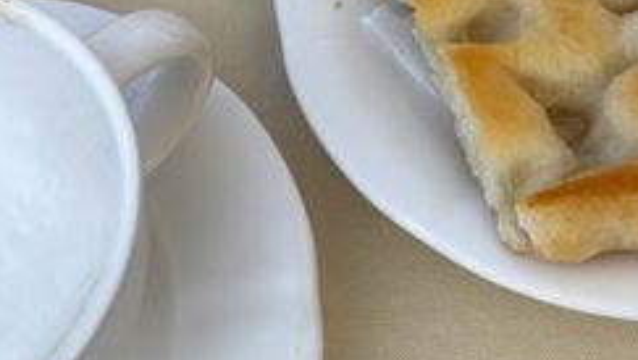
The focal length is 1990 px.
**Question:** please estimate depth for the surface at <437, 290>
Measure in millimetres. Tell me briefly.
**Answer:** Roughly 376 mm from the viewpoint.

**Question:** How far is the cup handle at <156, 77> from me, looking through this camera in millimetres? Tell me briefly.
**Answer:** 363 mm from the camera.

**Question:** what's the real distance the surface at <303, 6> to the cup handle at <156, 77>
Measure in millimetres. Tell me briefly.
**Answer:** 41 mm

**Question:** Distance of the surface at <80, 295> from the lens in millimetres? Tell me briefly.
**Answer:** Roughly 316 mm from the viewpoint.

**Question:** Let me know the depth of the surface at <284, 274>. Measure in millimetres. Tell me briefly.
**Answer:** It's 359 mm away.

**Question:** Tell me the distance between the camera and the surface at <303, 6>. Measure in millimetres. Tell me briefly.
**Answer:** About 390 mm.

